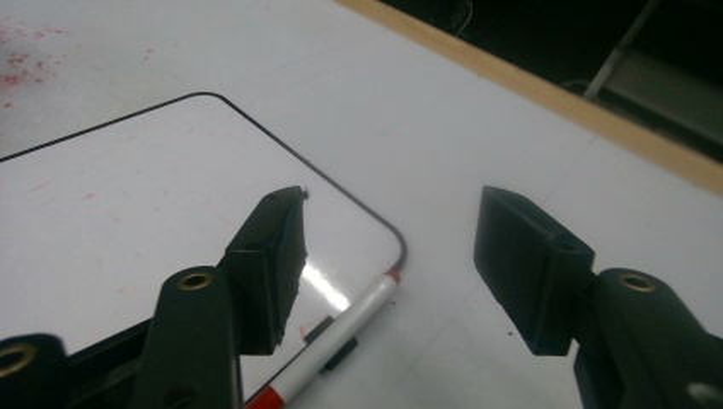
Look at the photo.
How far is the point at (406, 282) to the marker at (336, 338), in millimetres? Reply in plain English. The 3D distance between the point at (406, 282) and the marker at (336, 338) comes to 51 mm.
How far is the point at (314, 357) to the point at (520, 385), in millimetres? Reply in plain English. The 3D distance between the point at (314, 357) and the point at (520, 385) comes to 95 mm.
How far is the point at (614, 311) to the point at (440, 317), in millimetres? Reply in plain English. The 3D distance between the point at (614, 311) and the point at (440, 317) comes to 130 mm.
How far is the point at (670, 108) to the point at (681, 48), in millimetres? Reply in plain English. The 3D distance between the point at (670, 108) and the point at (681, 48) comes to 202 mm.
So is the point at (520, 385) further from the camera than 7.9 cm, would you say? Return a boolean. True
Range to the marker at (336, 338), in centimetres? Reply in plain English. The marker at (336, 338) is at a depth of 16.4 cm.
